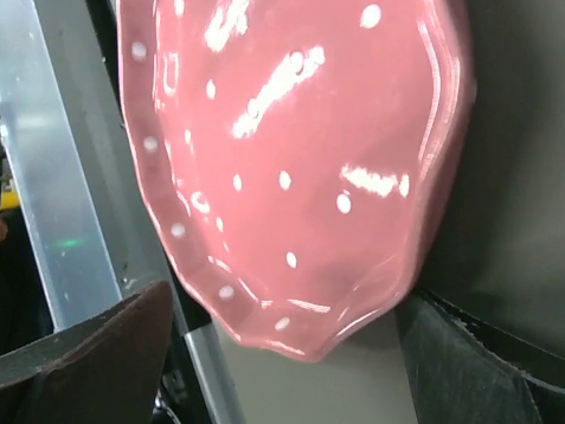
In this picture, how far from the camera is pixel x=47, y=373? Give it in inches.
3.1

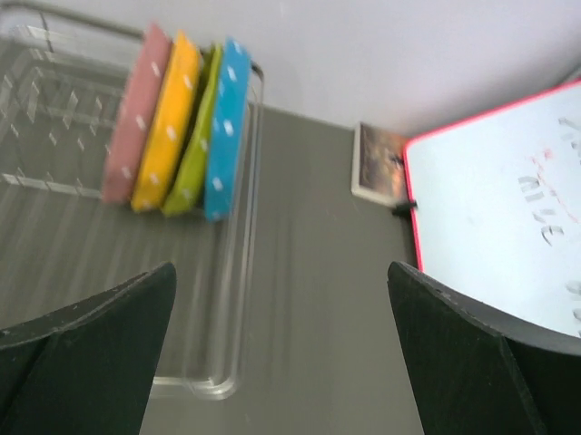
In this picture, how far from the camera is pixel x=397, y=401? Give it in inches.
16.5

